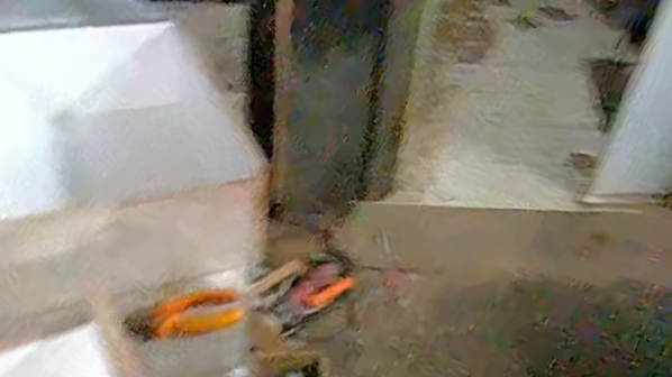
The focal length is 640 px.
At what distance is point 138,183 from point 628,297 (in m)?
0.911

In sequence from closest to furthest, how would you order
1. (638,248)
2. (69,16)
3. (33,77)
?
(638,248)
(33,77)
(69,16)

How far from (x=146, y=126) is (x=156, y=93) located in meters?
0.067

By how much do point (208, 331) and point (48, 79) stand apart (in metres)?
0.521

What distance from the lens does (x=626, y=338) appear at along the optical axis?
383mm

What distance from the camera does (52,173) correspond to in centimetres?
107.6

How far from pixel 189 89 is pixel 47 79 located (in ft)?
0.723

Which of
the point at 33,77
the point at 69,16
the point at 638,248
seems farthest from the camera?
the point at 69,16

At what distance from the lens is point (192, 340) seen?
2.471ft

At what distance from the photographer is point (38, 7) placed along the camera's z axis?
4.925 feet

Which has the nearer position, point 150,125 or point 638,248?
point 638,248

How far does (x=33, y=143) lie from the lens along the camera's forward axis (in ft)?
3.435

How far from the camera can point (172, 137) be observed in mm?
1081

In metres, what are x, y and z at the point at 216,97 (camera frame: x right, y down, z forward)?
(-0.198, -0.152, 1.053)

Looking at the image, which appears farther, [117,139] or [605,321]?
[117,139]

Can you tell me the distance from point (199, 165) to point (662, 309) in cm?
86.3

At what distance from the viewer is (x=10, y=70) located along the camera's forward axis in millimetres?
988

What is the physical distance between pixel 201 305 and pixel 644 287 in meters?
0.528

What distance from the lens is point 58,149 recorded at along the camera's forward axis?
1065mm

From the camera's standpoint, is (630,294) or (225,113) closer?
(630,294)

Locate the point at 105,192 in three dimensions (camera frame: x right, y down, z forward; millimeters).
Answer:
(-404, 7, 1111)

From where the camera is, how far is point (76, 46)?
0.983m

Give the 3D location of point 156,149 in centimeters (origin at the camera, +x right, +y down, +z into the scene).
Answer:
(-30.8, -6.7, 109.1)
